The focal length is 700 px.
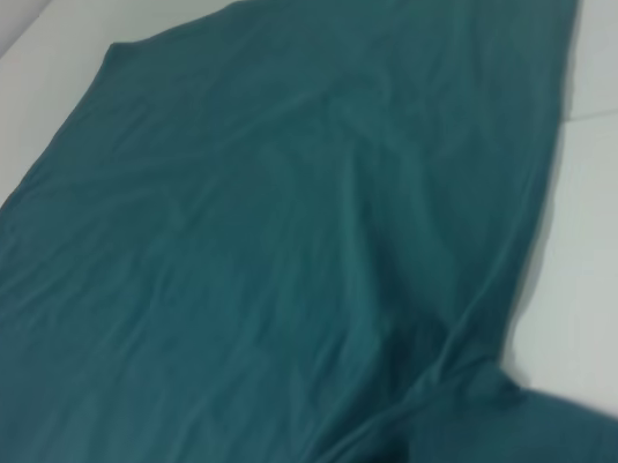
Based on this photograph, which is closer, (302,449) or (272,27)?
(302,449)

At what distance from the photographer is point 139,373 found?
0.412 meters

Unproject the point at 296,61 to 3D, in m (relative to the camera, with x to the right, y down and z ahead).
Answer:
(-0.011, -0.145, 0.595)

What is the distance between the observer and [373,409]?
1.027 feet

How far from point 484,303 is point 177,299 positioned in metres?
0.202

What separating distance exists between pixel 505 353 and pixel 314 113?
0.269 meters

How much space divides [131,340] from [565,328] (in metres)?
0.260

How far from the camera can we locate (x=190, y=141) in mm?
587

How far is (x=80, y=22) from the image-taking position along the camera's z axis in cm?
101.2

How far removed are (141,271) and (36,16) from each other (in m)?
0.839

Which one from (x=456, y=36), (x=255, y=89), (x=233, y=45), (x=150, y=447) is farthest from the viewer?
(x=233, y=45)

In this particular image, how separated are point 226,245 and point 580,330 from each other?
23.4 centimetres

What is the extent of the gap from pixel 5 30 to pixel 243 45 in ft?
2.023

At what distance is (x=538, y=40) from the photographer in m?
0.450

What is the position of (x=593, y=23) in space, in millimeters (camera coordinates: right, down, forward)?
(176, -129, 438)

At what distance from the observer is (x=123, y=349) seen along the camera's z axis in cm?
43.5

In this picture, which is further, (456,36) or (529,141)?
(456,36)

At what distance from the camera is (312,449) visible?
316 mm

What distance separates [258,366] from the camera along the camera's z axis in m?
0.368

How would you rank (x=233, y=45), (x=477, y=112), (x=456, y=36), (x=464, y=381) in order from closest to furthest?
1. (x=464, y=381)
2. (x=477, y=112)
3. (x=456, y=36)
4. (x=233, y=45)

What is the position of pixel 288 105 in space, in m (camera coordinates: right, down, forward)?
(-0.016, -0.099, 0.549)

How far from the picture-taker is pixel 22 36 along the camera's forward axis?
1119mm
